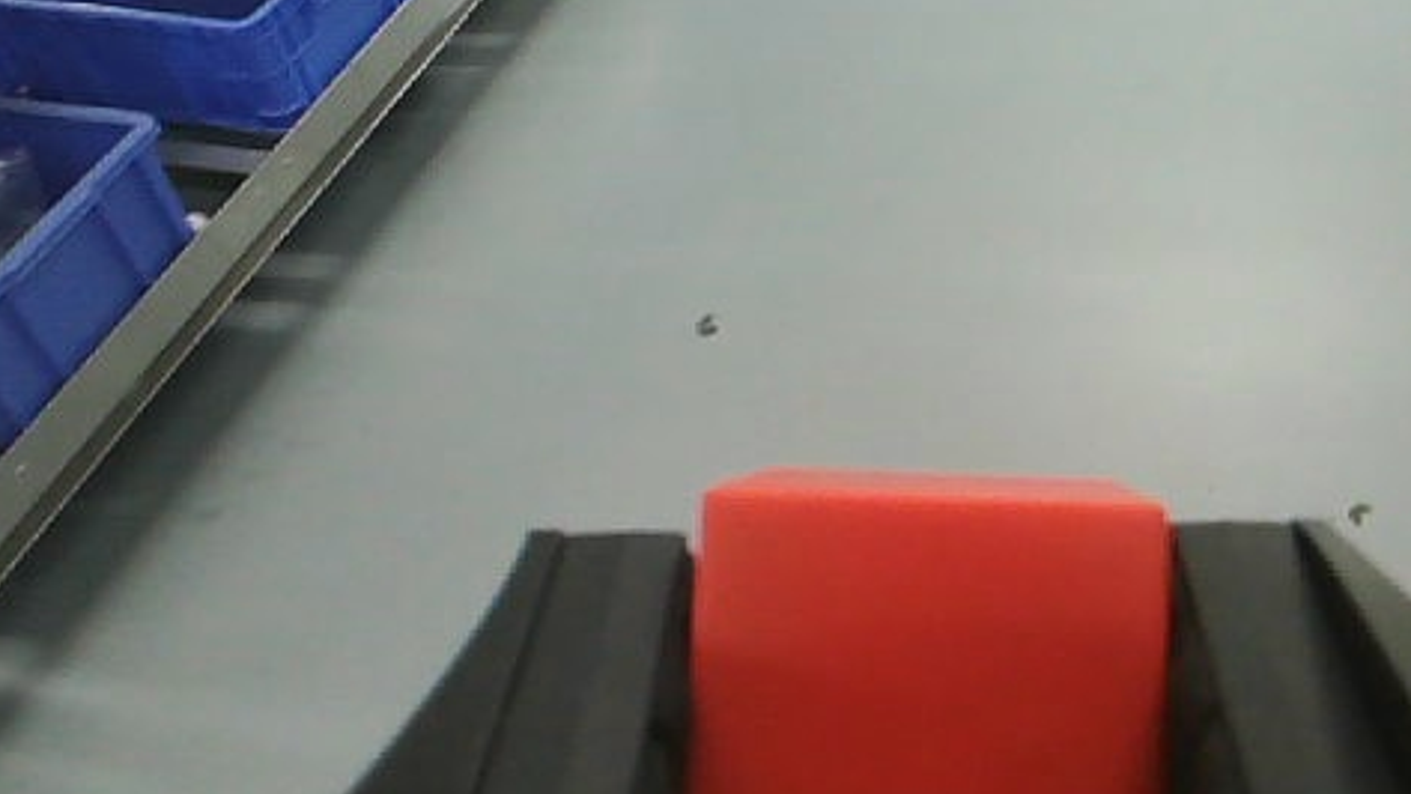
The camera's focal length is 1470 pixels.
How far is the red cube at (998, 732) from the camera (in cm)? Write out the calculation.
Actual size ≈ 3.5 cm
Endpoints: (693, 722), (1167, 739)
Size in pixels = sqrt((1167 - 693)^2 + (739 - 722)^2) = 474 px
Distance from the camera = focal length * actual size / size in pixels = 1470 * 3.5 / 474 = 10.9 cm
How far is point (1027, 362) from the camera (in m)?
1.502
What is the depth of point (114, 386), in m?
1.565
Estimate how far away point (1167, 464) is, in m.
1.366
